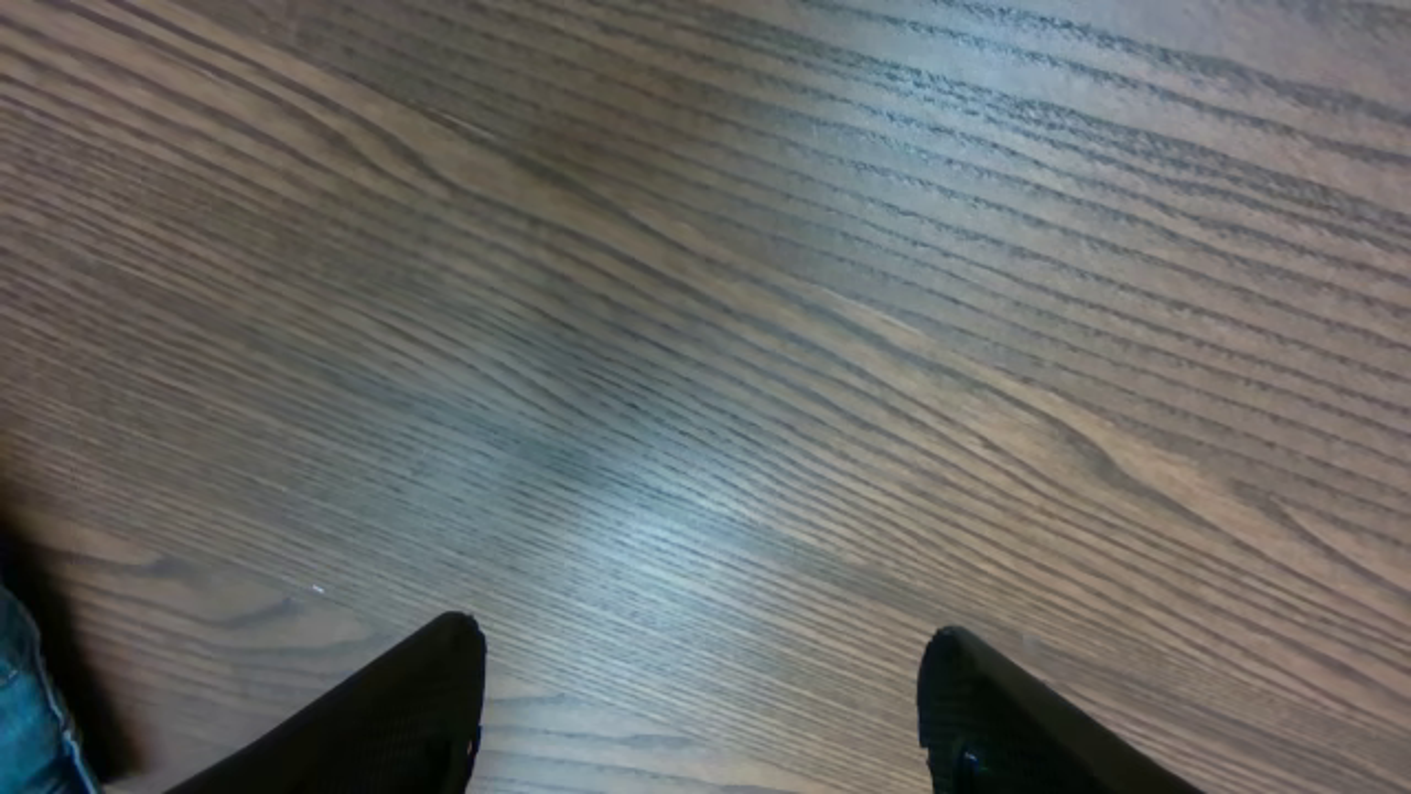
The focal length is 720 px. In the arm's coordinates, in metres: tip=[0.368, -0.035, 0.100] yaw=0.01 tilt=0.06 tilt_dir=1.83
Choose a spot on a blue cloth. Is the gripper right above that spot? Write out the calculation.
Blue cloth: at (40, 762)
Where the gripper would land: (710, 369)
Error right in the picture ≈ -0.209 m
Error up in the picture ≈ -0.127 m
Picture right, in the arm's axes = (cos(yaw), sin(yaw)) = (cos(0.01), sin(0.01)) = (1.000, 0.010)
Picture up, in the arm's axes = (-sin(yaw), cos(yaw)) = (-0.010, 1.000)
Move = error right × picture right + error up × picture up = -0.209 × (1.000, 0.010) + (-0.127) × (-0.010, 1.000) = (-0.208, -0.129) m
Goal = tip + move = (0.368, -0.035) + (-0.208, -0.129) = (0.160, -0.164) m
Length of the move = √((-0.208)² + (-0.129)²) = 0.245 m
Lined up (within 0.02 m)? 0.245 ≥ 0.02, so no
